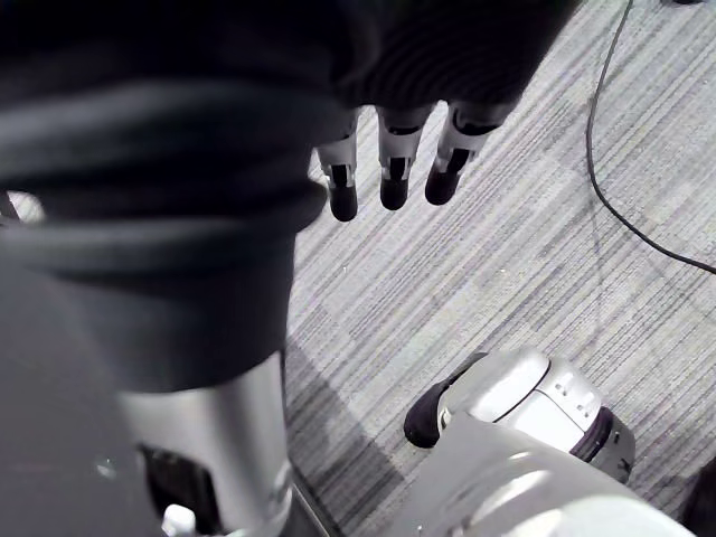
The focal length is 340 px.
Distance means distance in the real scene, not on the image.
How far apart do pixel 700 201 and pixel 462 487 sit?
592 millimetres

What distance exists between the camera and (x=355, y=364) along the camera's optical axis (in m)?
0.62

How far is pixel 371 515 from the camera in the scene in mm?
558

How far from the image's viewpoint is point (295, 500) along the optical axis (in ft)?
1.13

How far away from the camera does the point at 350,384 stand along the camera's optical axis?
61.3 centimetres

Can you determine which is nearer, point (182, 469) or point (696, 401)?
point (182, 469)

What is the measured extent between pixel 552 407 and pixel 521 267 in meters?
0.34

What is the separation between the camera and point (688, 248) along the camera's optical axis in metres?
0.47

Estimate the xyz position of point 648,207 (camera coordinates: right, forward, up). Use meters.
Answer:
(0.448, 0.498, 0.110)

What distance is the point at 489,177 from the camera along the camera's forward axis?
589 mm

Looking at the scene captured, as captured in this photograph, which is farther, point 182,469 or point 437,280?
point 437,280

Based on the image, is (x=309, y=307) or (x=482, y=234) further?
(x=309, y=307)

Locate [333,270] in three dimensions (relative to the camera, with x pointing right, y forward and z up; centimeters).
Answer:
(-3.1, 66.9, 2.1)

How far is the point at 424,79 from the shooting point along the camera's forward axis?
0.06 m

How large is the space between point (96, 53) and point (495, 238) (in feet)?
1.97

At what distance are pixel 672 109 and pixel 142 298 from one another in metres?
0.75

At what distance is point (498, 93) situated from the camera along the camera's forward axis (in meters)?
0.08

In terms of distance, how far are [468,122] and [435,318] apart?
1.646ft

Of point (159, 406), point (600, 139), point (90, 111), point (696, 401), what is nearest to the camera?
point (90, 111)

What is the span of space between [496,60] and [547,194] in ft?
1.91

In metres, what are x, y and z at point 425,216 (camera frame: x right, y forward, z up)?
(0.141, 0.618, 0.119)

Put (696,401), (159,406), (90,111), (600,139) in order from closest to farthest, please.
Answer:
(90,111) < (159,406) < (696,401) < (600,139)

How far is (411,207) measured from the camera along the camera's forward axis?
0.63 metres
